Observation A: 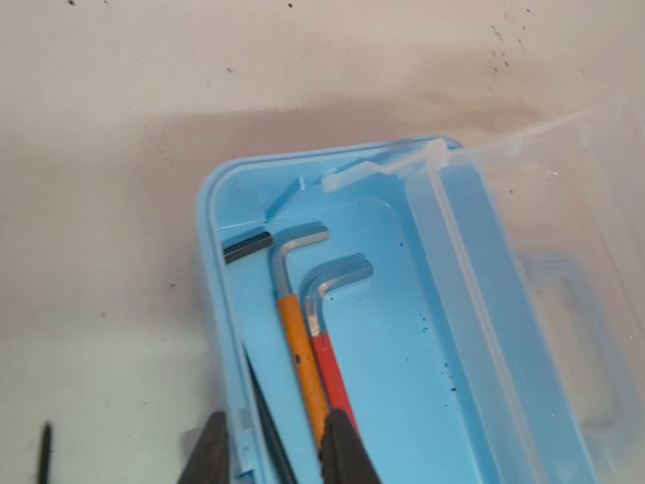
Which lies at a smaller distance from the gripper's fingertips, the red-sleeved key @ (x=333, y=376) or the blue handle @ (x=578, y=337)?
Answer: red-sleeved key
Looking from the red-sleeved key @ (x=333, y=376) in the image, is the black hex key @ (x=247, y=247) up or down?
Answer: up
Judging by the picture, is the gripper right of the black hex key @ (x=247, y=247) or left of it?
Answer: right
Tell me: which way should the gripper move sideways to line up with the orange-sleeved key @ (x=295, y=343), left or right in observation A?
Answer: right
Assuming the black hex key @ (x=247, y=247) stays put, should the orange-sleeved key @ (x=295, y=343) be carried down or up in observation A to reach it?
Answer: up
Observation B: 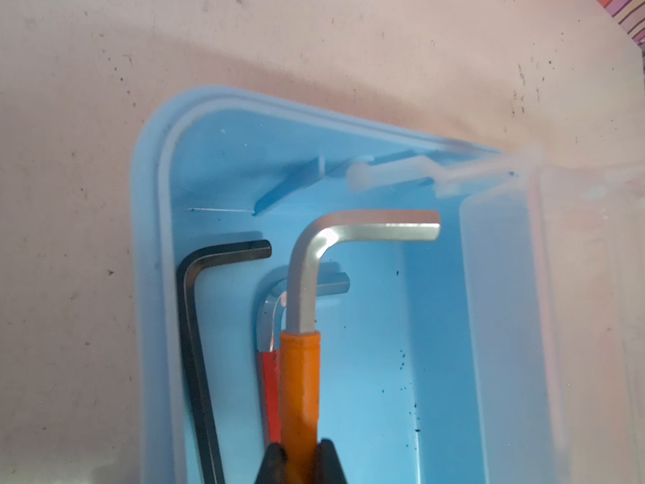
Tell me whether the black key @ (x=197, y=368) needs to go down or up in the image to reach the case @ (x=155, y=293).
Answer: up
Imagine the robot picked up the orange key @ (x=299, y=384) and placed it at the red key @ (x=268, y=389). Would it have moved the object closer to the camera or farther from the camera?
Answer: farther
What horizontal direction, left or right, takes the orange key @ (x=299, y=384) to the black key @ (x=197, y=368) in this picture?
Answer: left
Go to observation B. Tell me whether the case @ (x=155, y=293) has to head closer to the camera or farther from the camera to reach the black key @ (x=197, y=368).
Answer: farther
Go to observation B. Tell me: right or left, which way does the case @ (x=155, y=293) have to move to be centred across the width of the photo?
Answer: right
